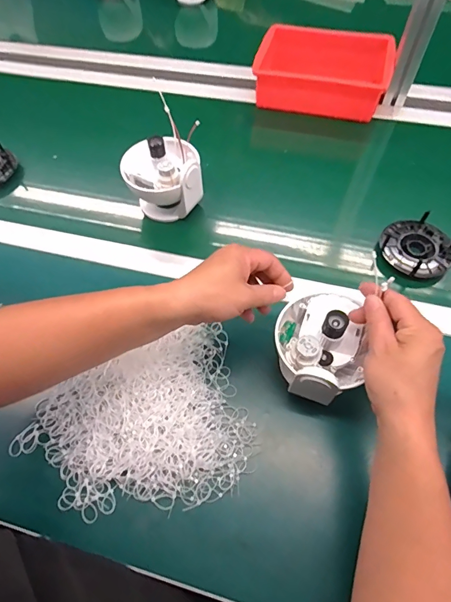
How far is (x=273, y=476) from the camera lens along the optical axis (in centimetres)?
41.3

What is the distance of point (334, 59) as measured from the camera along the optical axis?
0.76 meters

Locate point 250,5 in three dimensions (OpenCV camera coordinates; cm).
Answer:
(7.5, -90.1, 117.9)

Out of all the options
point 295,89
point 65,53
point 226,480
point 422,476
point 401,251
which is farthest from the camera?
point 65,53

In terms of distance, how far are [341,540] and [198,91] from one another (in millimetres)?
824

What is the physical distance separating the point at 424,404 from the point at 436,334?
0.06m

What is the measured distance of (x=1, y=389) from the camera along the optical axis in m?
0.34

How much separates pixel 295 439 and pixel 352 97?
60.1 cm

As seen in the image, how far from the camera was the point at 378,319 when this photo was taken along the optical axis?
0.37 meters

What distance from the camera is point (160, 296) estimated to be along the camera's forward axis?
355 mm

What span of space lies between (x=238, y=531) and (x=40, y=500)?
0.22 metres

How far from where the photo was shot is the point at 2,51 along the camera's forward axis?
87.7cm

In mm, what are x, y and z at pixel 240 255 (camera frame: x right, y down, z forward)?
(15, -45, 384)

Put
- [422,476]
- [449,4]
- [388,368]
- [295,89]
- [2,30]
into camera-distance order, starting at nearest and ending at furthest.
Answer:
[422,476], [388,368], [295,89], [449,4], [2,30]

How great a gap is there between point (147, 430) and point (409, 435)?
25.9 centimetres

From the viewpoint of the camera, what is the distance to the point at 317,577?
36.1 centimetres

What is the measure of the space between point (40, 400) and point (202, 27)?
3.411 feet

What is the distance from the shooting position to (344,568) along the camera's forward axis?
0.36 metres

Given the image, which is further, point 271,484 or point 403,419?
point 271,484

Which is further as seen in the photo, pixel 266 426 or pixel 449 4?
pixel 449 4

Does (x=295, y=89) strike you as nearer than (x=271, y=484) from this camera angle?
No

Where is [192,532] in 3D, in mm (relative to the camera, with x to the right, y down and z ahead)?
(-35, 241, 383)

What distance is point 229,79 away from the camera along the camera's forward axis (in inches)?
31.65
